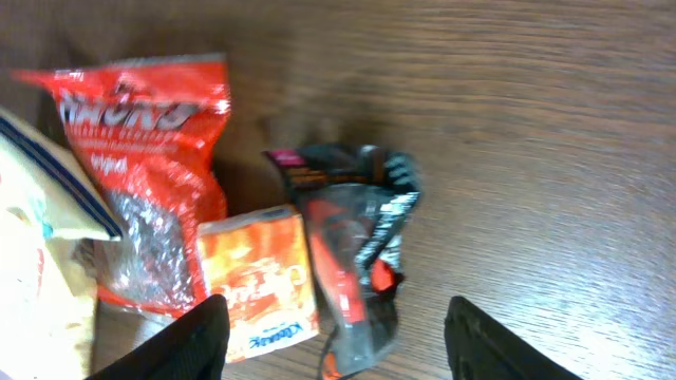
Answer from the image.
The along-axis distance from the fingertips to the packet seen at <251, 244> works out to 7.0 centimeters.
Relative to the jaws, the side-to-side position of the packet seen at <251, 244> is 4.1 centimeters left.
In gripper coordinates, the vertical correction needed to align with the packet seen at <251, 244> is 2.4 centimeters down.
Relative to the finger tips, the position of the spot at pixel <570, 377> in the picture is lower.
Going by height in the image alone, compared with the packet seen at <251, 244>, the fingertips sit lower.
